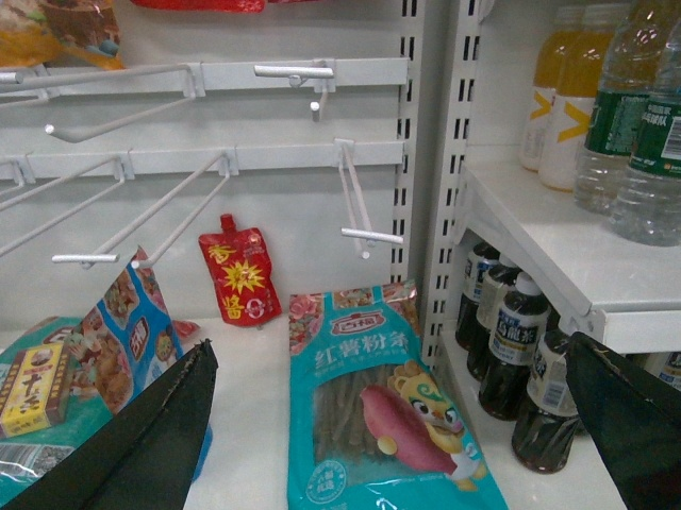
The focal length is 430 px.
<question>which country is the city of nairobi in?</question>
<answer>nairobi is in kenya.</answer>
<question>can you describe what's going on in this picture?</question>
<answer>it's a white store-style shelving unit with packaged food and drinks on it. a few colorful bags and a red pouch sit on the left and middle, below mostly empty hanging hooks, while bottles are lined up on the right. dark gripper fingers poke in from both lower sides.</answer>
<question>What is the distance between the camera and the teal snack packet near [378, 404]? Report lengths in cm.</question>
<answer>46.7 centimeters</answer>
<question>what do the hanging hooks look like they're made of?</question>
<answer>white-coated metal</answer>
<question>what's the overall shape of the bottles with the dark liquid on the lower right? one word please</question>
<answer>cylindrical</answer>
<question>At what distance from the camera does pixel [367, 114] appear? Report lengths in cm.</question>
<answer>55.3 centimeters</answer>
<question>Tell me the distance from the viewpoint to pixel [521, 393]. Report lengths in cm.</question>
<answer>54.2 centimeters</answer>
